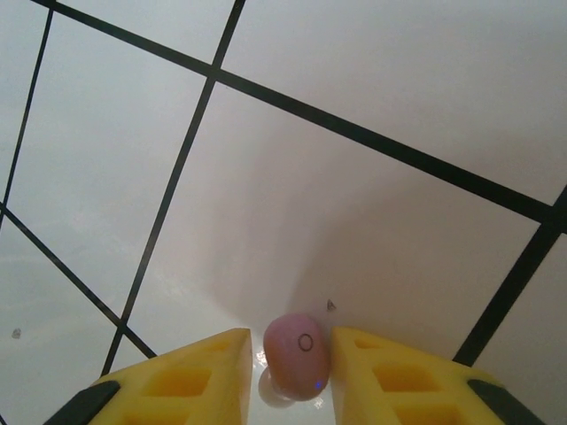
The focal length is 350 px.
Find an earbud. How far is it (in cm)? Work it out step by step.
Location: (297, 356)
Opposite edges: (289, 313), (305, 400)
Size in pixels = sqrt((305 - 289)^2 + (400 - 313)^2) = 88 px
True size ≈ 2.2 cm
Depth = focal length * true size / size in pixels = 350 * 2.2 / 88 = 8.8 cm
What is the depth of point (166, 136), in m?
0.121
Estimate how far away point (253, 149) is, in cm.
10.5
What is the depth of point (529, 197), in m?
0.073
